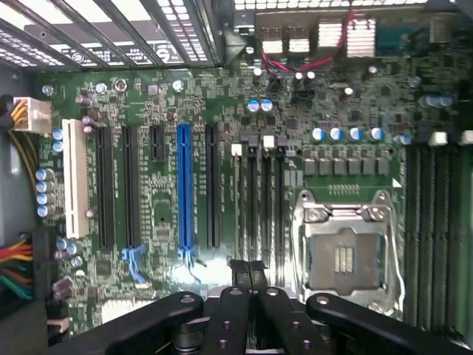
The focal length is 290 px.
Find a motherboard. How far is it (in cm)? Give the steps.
Pixel: (193, 170)
Edge pixels: (49, 197), (452, 188)
Size in pixels = √((452 - 49)² + (197 - 188)²) = 403 px
Real size ≈ 30.1 cm
Distance = focal length · real size / size in pixels = 290 · 30.1 / 403 = 21.7 cm
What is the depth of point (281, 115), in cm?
21.4
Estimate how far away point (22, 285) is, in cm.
19.7
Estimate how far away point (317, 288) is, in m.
0.21
